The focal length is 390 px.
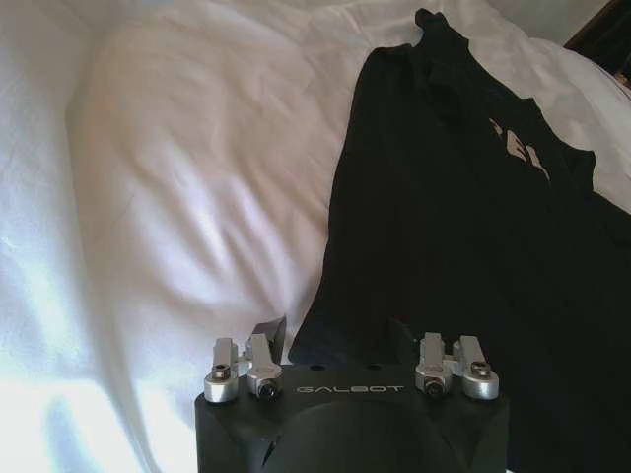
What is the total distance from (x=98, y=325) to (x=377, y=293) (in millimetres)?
156

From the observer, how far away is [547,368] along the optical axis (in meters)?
0.286

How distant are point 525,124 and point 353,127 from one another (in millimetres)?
422

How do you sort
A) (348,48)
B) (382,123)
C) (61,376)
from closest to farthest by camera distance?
1. (61,376)
2. (382,123)
3. (348,48)

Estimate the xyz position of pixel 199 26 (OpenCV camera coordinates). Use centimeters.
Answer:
(-9.9, -18.1, 32.3)

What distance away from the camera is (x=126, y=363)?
0.570 feet

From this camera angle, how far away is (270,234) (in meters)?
0.235

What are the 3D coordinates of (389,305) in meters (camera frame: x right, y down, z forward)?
(0.047, 0.041, 0.251)

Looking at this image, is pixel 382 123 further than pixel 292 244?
Yes

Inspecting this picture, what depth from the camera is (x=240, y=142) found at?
10.45 inches

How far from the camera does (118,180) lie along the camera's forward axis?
21.3 cm

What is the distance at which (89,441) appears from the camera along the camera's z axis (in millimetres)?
160

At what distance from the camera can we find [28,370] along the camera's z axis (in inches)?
5.94

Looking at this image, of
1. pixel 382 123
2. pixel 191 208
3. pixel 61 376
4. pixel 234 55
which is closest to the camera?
pixel 61 376

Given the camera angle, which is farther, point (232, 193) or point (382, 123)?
point (382, 123)

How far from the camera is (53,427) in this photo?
155mm

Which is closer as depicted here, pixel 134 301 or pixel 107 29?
pixel 134 301

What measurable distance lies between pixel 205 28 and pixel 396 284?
263mm

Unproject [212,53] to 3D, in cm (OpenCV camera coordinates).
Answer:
(-8.4, -15.1, 30.9)

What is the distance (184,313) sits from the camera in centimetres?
19.5

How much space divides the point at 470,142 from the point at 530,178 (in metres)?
0.102

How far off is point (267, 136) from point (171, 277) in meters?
0.131

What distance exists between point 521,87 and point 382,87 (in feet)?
1.840
